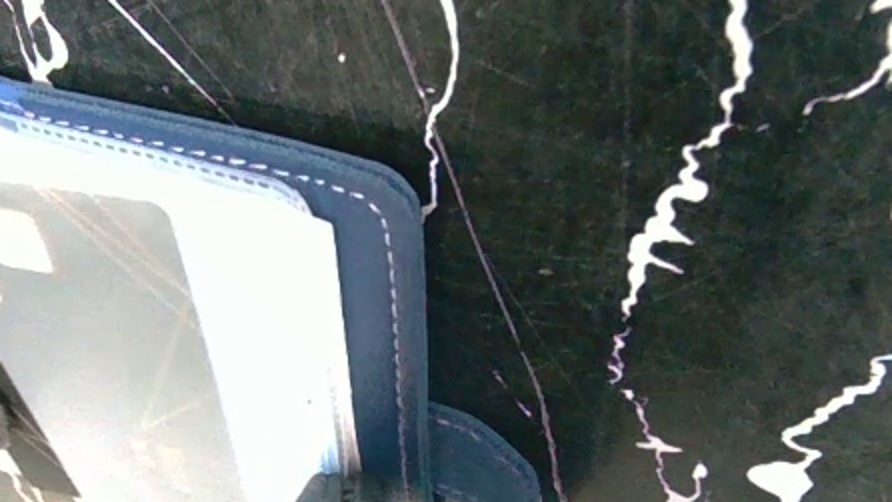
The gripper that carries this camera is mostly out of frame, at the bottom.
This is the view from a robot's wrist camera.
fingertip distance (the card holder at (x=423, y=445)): 26 millimetres.
